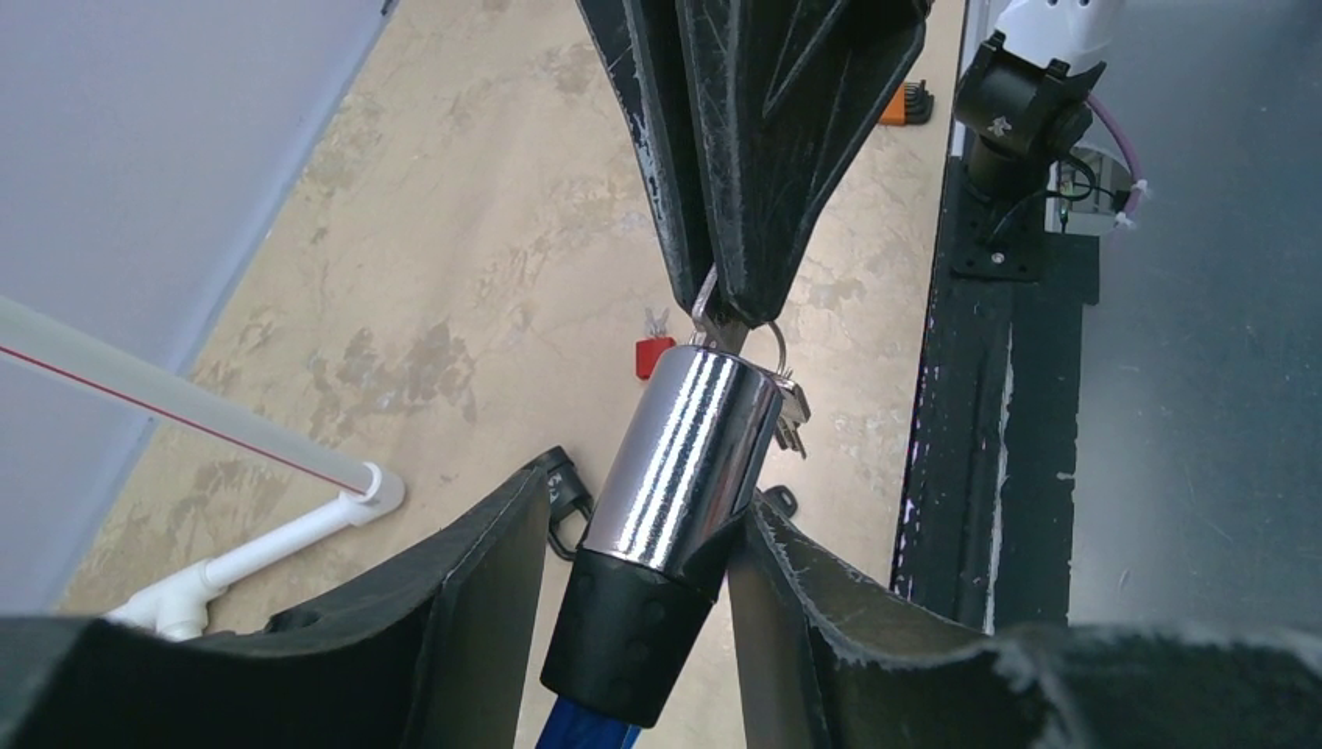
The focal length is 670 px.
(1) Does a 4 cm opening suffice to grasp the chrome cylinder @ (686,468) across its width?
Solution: Yes
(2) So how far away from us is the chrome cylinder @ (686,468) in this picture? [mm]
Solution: Estimated at 106 mm.
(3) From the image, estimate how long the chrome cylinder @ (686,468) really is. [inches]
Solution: Probably 1.5 in.
